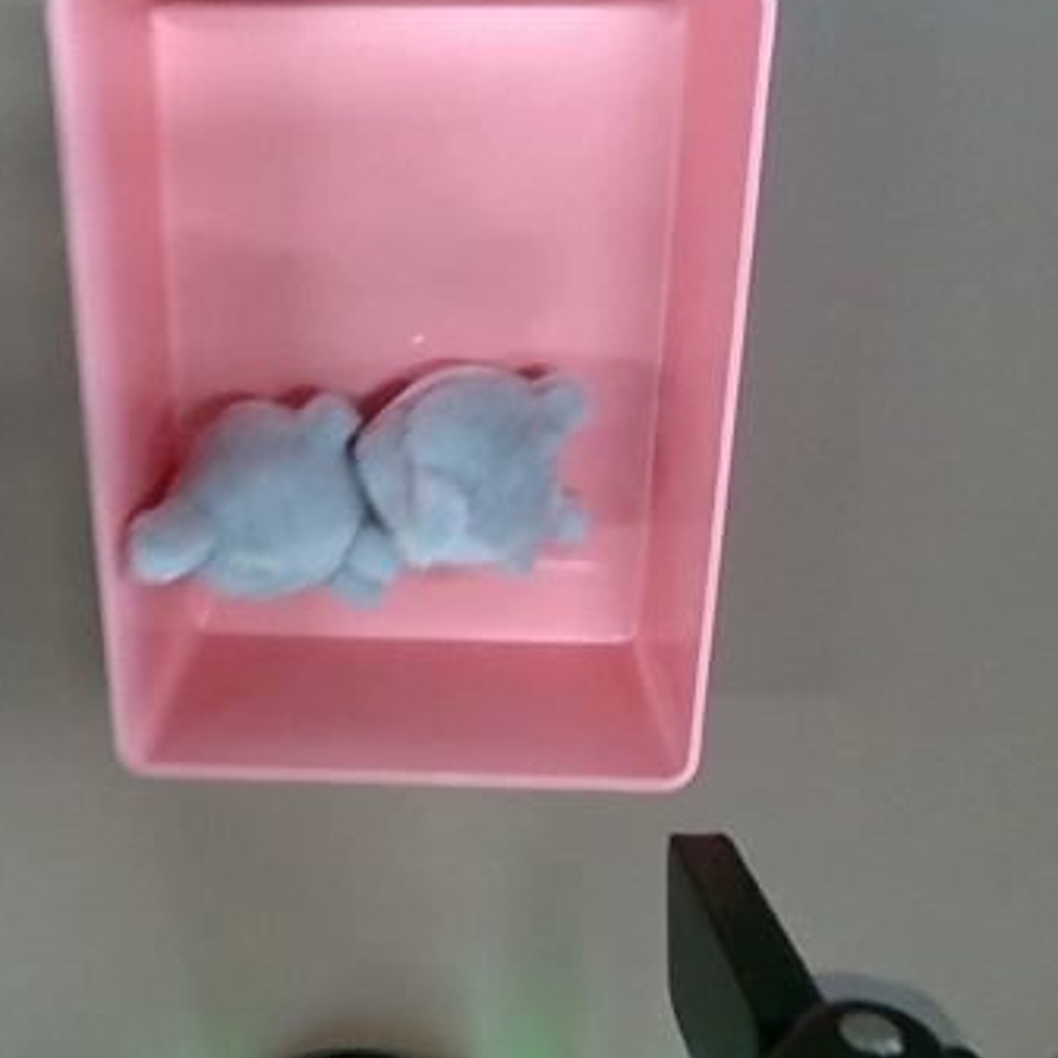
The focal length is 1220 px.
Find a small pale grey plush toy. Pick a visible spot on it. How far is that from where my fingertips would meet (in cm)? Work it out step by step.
Where the fingertips would meet: pixel (308, 858), depth ≈ 16.4 cm
Small pale grey plush toy: pixel (266, 517), depth ≈ 50.3 cm
Ahead = object depth - fingertip depth = 50.3 - 16.4 = 33.9 cm
Right of the fingertips ≈ -4.0 cm
Down from the fingertips ≈ -1.7 cm
Distance = sqrt(ahead^2 + right^2 + down^2) = sqrt(33.9^2 + (-4.0)^2 + (-1.7)^2) = 34.2 cm
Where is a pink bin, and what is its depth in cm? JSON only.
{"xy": [363, 174], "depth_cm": 51.6}
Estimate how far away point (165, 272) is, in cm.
53.8
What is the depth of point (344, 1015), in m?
0.670
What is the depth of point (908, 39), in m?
0.480
